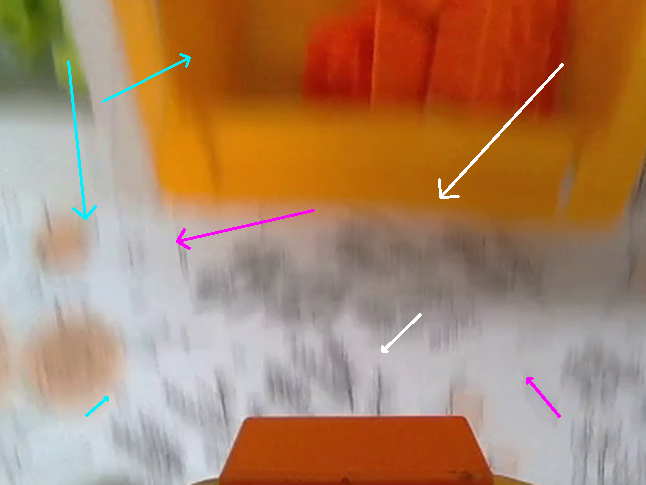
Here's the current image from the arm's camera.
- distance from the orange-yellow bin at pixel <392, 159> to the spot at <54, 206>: 11.5 cm
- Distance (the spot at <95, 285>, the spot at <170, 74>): 8.4 cm
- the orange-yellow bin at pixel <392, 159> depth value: 16.3 cm
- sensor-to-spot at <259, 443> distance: 8.4 cm
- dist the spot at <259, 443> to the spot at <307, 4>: 16.0 cm
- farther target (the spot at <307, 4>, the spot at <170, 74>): the spot at <307, 4>
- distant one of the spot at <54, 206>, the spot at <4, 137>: the spot at <54, 206>
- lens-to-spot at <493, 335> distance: 19.2 cm
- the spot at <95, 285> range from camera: 20.7 cm
